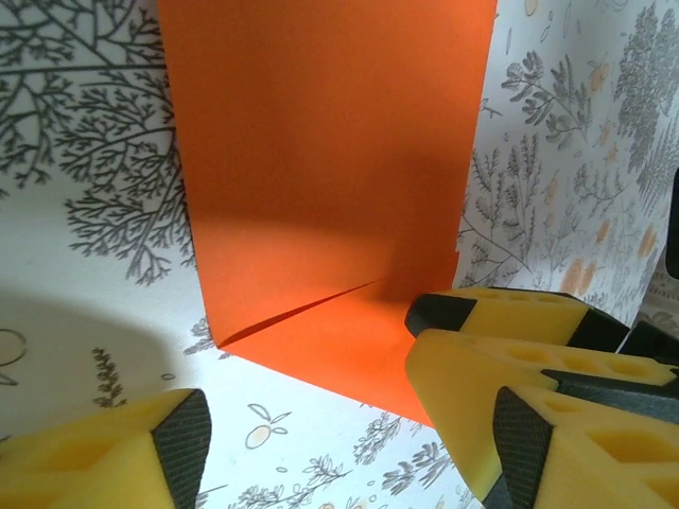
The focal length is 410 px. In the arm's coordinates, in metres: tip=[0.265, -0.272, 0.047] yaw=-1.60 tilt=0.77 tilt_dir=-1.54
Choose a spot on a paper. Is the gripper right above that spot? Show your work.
Paper: at (330, 180)
Spot straight below the gripper: (270, 347)
Offset right in the image ≈ 0.022 m
Offset up in the image ≈ 0.044 m
Image right, in the arm's axes = (cos(yaw), sin(yaw)) = (cos(-1.60), sin(-1.60)) = (-0.029, -1.000)
Image up, in the arm's axes = (-sin(yaw), cos(yaw)) = (1.000, -0.029)
Move = offset right · image right + offset up · image up = 0.022 · (-0.029, -1.000) + 0.044 · (1.000, -0.029) = (0.043, -0.023) m
Goal = tip + move = (0.265, -0.272) + (0.043, -0.023) = (0.308, -0.295) m
Length of the move = √(0.043² + (-0.023)²) = 0.049 m
Lined up (within 0.02 m)? 0.049 ≥ 0.02, so no
